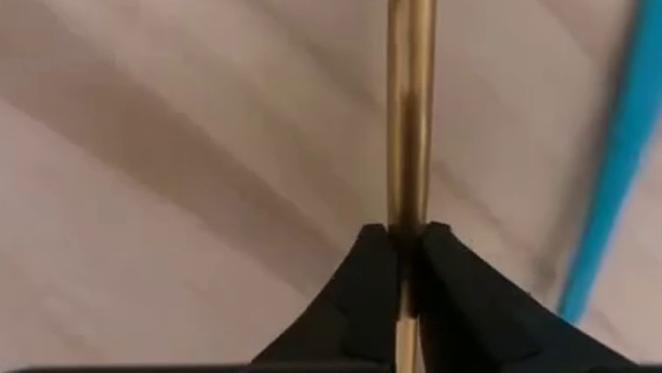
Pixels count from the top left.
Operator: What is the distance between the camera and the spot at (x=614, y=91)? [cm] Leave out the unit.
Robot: 11.3
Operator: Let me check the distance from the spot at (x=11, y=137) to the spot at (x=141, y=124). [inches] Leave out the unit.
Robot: 1.0
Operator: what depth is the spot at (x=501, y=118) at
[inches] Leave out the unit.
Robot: 4.5
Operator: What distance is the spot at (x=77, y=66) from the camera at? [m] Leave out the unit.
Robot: 0.111
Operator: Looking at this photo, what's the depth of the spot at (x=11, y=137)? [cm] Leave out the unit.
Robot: 11.6
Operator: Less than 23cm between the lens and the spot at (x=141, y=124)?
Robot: yes
